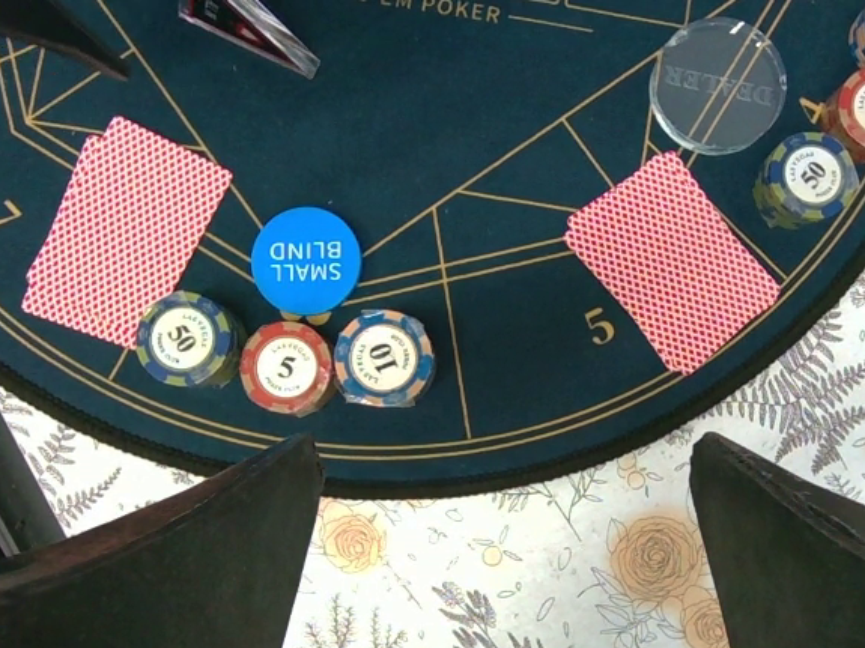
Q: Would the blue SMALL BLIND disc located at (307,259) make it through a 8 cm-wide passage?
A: yes
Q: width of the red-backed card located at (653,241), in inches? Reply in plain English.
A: A grasp on the red-backed card located at (653,241) requires a jaw opening of about 2.5 in.
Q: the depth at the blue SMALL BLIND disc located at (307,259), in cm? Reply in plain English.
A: The blue SMALL BLIND disc located at (307,259) appears at a camera distance of 29.7 cm.
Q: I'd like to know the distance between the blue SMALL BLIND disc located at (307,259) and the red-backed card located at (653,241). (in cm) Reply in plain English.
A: The distance from the blue SMALL BLIND disc located at (307,259) to the red-backed card located at (653,241) is 16.1 cm.
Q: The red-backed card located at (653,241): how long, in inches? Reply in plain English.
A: Lengthwise, the red-backed card located at (653,241) comes in at around 3.5 in.
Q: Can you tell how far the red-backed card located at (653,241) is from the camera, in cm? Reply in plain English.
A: The red-backed card located at (653,241) appears at a camera distance of 30.6 cm.
